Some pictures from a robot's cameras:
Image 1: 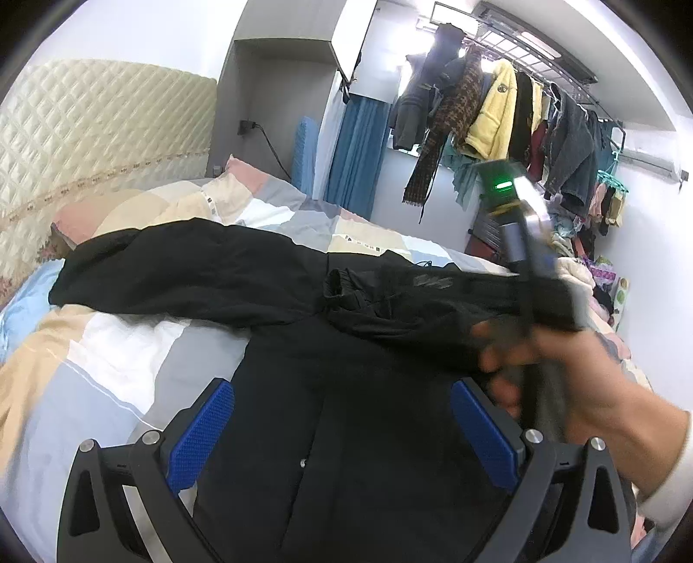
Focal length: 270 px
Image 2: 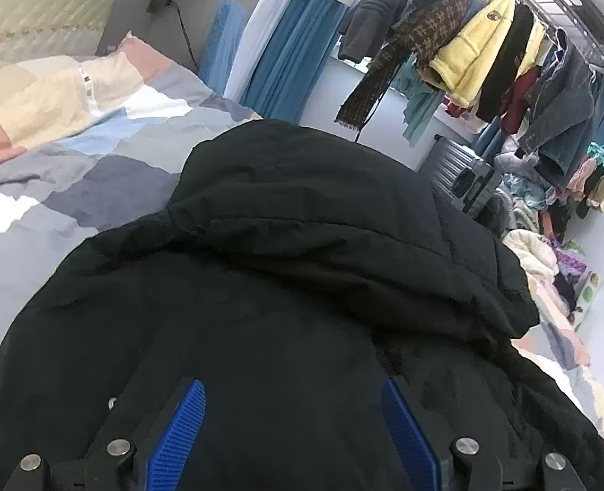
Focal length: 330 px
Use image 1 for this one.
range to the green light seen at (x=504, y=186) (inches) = 5.2
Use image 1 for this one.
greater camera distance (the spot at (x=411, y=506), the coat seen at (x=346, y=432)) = coat seen at (x=346, y=432)
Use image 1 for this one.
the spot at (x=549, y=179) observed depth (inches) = 46.8
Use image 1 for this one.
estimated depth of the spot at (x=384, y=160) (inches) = 79.3
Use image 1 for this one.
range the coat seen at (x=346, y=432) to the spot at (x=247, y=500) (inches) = 4.2
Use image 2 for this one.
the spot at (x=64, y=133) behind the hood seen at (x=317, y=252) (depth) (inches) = 5.6
